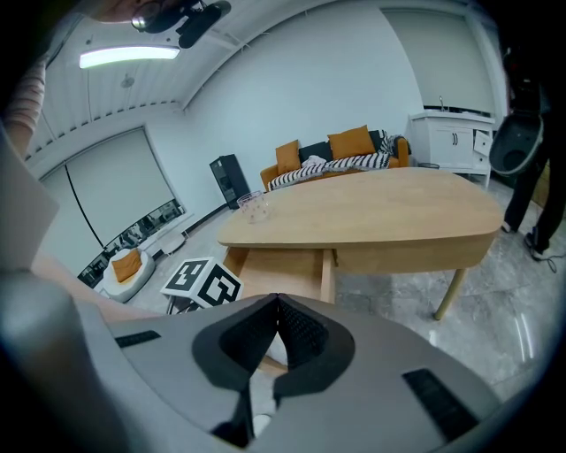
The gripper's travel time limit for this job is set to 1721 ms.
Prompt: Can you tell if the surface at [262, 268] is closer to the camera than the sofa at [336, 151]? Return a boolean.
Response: true

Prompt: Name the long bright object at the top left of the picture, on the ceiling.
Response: A ceiling light.

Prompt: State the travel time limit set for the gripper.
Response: 1721 ms

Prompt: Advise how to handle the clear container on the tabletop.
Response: Grip it gently and keep it upright.

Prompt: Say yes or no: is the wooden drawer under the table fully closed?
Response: No.

